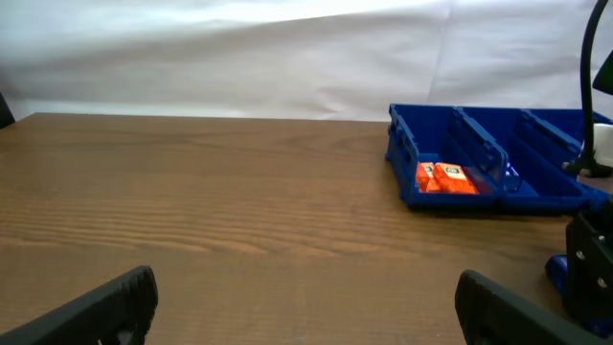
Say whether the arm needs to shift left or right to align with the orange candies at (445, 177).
Right.
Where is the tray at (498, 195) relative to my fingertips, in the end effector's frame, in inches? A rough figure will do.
Right: 8 inches, then down: 4 inches, then forward: 10 inches.
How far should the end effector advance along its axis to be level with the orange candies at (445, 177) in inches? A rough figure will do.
11 inches.
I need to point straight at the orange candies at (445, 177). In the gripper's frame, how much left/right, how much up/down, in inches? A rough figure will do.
Right: 6 inches, then down: 4 inches.
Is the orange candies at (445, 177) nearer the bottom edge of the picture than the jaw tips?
No.
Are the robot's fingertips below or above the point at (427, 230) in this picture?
Below.
